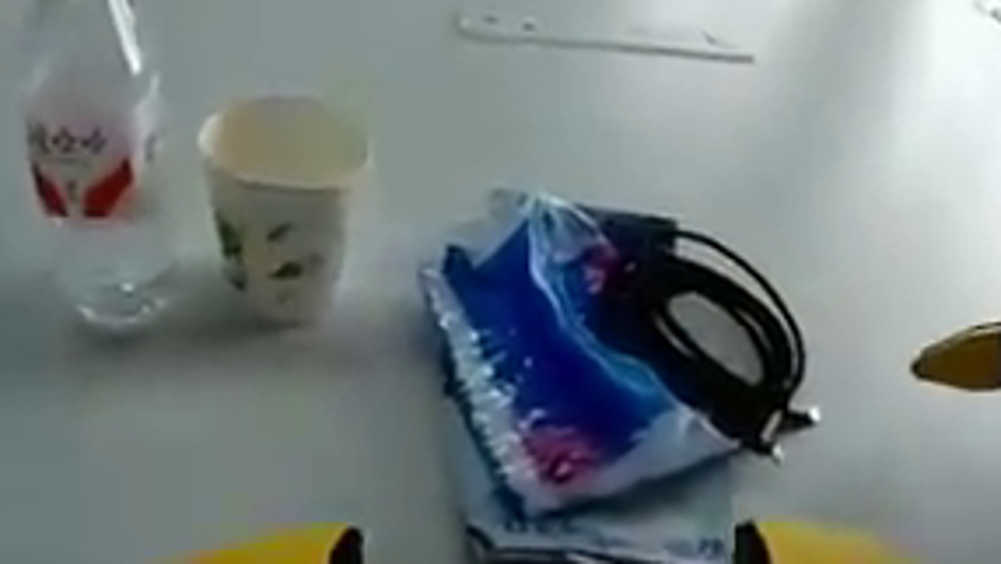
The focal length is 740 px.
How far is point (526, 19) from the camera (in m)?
0.65
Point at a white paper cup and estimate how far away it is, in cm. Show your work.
Position in the image: (285, 159)
Edge pixels: (285, 99), (285, 320)
Apparent size = 320 - 99 = 221 px
True size: about 9.5 cm
Distance from the camera = focal length * true size / apparent size = 740 * 9.5 / 221 = 31.8 cm
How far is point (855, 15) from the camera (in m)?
0.96
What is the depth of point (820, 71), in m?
0.73
